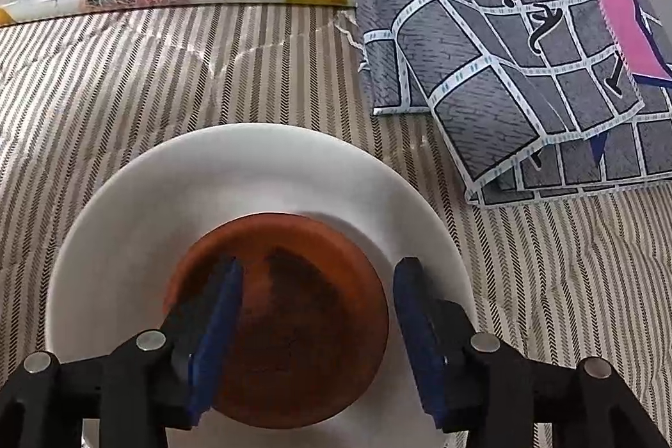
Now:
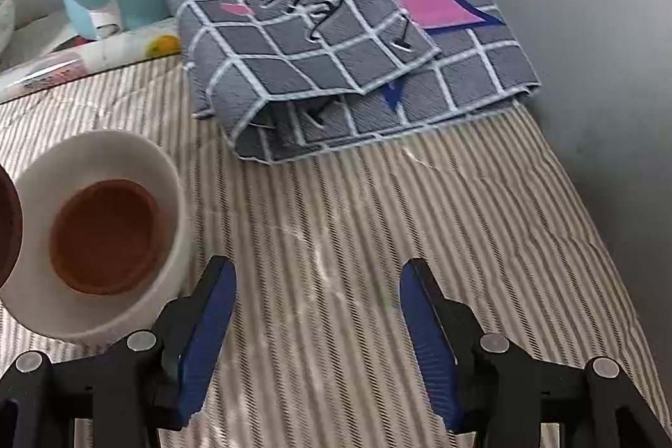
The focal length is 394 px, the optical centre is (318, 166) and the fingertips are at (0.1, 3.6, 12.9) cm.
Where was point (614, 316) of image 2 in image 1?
out of view
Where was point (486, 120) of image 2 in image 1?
[657, 189]
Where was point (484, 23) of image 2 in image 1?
out of view
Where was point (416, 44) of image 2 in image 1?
[626, 91]
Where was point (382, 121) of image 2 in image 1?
[586, 174]
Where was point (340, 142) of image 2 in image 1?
[550, 192]
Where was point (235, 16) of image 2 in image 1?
out of view
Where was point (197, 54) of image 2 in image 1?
[409, 27]
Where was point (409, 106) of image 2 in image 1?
[609, 162]
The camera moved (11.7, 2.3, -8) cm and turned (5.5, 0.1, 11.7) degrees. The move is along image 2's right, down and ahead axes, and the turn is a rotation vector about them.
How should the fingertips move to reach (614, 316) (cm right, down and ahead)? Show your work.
In image 1: out of view, so can't triangulate
Depth by eye ≈ 19.1 cm
Right of the camera ≈ 19.4 cm
Down from the camera ≈ 9.9 cm
Offset = (right, down, depth) - fingertips = (19.4, 9.9, 19.1) - (0.1, 3.6, 12.9) = (19.3, 6.3, 6.2) cm
Would the fingertips close on that exact spot? no
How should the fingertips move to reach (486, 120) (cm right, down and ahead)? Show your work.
In image 1: (657, 189)
Lens distortion: too large to triangulate
Depth by eye ≈ 29.1 cm
Right of the camera ≈ 13.3 cm
Down from the camera ≈ -3.7 cm
Offset = (right, down, depth) - fingertips = (13.3, -3.7, 29.1) - (0.1, 3.6, 12.9) = (13.2, -7.3, 16.2) cm
Would the fingertips close on that exact spot? no
